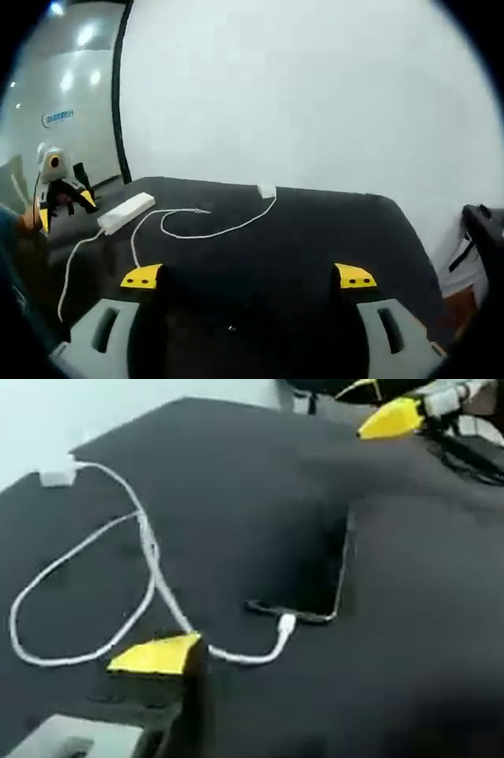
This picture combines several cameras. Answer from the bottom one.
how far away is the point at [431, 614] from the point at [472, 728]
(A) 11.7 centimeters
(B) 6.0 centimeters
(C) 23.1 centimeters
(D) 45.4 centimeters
A

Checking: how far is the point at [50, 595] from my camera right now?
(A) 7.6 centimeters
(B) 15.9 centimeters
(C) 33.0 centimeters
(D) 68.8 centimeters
C

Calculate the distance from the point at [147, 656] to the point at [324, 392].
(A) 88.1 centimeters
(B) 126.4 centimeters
B

